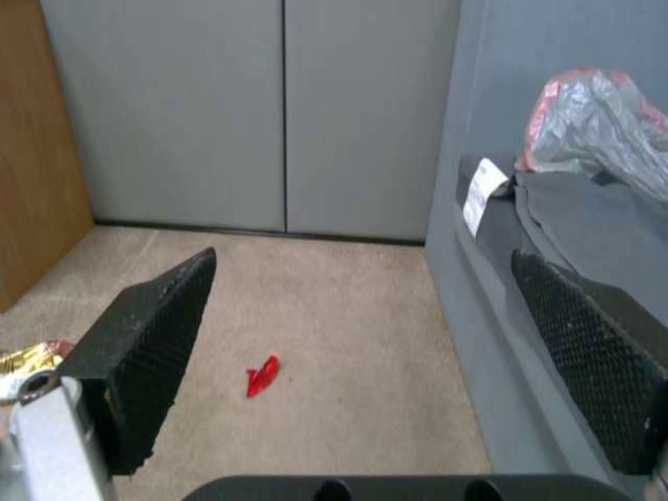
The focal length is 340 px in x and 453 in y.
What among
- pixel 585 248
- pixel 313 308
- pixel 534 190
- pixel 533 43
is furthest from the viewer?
pixel 313 308

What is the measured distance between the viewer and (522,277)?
0.114 m

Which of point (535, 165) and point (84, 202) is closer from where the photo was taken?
point (535, 165)

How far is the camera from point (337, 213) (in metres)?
1.037

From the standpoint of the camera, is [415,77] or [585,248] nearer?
[585,248]

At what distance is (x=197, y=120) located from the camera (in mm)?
922

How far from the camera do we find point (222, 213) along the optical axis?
1.043 meters

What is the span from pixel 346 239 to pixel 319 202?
128mm

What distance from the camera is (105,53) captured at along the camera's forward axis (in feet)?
2.802

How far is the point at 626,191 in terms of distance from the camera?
0.501m

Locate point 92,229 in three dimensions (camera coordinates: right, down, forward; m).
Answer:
(-0.702, -0.043, 0.975)

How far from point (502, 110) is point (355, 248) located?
0.492m

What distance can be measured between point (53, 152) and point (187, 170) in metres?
0.305

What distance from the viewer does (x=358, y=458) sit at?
560mm

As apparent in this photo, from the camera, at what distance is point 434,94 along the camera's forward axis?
881 mm

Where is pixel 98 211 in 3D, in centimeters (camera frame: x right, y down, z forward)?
(-73.0, -8.9, 104.0)

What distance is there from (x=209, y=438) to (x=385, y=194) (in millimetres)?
671

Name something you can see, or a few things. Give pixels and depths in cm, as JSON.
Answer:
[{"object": "red scrap", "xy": [261, 376], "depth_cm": 66.6}]
